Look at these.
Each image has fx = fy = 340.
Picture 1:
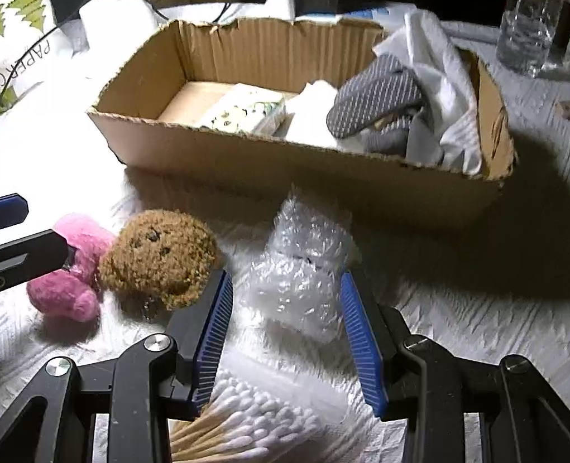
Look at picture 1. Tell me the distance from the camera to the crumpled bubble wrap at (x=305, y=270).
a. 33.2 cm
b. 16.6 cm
b. 16.6 cm
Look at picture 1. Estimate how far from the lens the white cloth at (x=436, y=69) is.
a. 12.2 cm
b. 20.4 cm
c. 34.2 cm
b. 20.4 cm
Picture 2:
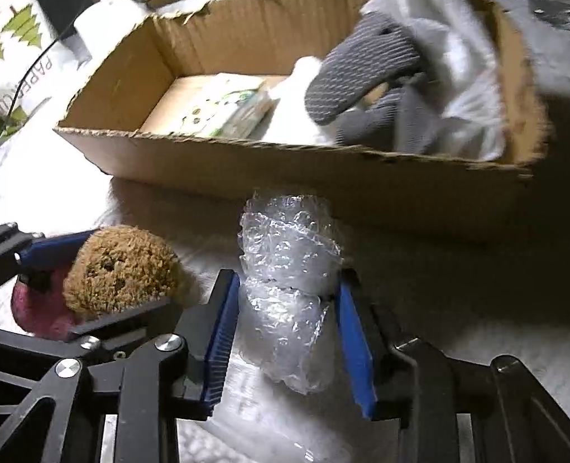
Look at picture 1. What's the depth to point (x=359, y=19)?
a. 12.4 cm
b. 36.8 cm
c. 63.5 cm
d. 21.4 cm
d. 21.4 cm
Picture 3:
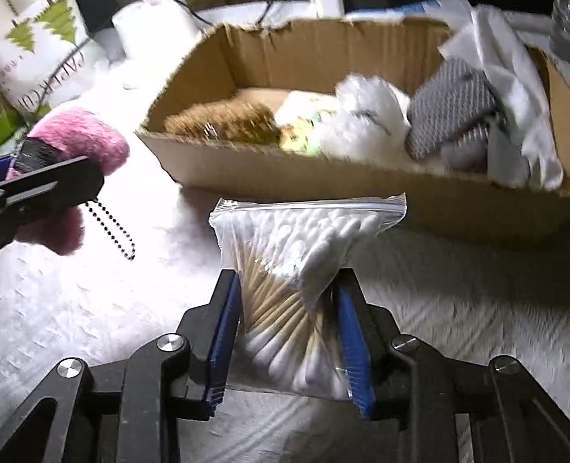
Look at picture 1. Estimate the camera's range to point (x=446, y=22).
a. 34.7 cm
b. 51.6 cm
a. 34.7 cm
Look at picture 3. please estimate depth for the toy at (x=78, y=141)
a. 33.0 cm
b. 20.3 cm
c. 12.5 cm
c. 12.5 cm
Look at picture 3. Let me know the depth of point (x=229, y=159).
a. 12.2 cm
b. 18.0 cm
b. 18.0 cm
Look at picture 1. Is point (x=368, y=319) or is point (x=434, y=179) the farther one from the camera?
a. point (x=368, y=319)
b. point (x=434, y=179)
b. point (x=434, y=179)
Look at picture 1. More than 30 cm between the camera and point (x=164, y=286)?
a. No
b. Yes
a. No
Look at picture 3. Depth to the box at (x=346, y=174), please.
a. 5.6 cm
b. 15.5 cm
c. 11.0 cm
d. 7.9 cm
b. 15.5 cm
